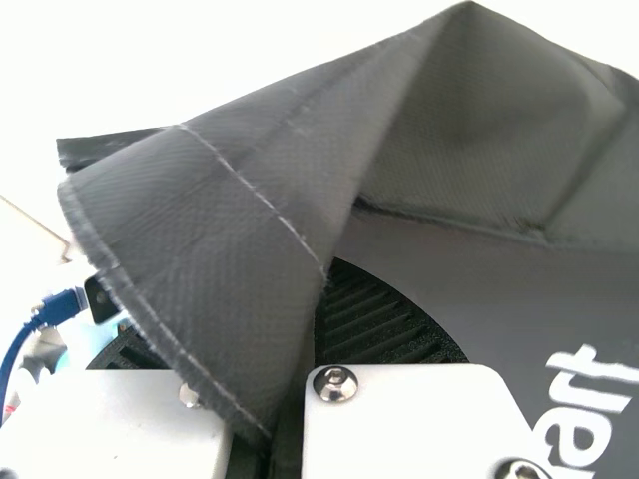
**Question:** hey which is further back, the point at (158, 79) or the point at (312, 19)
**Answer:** The point at (158, 79)

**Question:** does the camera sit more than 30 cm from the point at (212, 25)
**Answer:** Yes

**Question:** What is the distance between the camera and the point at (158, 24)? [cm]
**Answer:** 44.6 cm

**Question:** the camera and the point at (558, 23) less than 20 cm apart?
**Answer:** No

